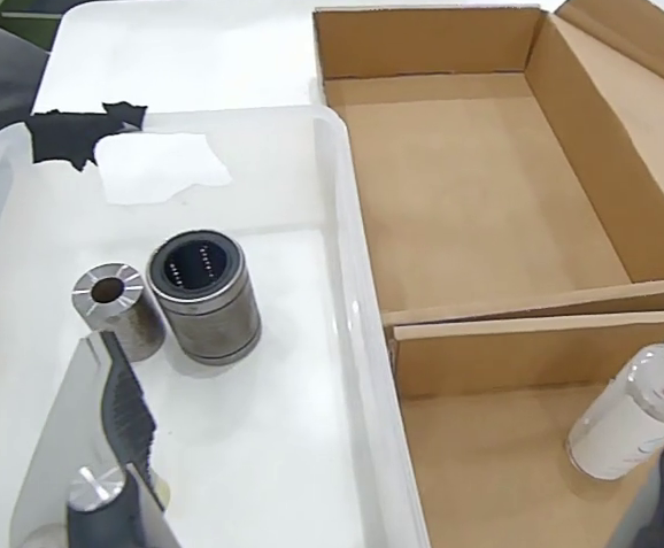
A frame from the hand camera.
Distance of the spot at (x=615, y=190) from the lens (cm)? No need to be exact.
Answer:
Roughly 39 cm.
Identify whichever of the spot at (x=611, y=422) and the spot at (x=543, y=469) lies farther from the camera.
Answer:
The spot at (x=543, y=469).
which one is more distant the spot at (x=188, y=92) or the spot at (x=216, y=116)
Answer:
The spot at (x=188, y=92).
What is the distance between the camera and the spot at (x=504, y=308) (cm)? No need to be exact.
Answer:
Roughly 29 cm.
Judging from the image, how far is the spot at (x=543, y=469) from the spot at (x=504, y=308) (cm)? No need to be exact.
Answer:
Roughly 10 cm.
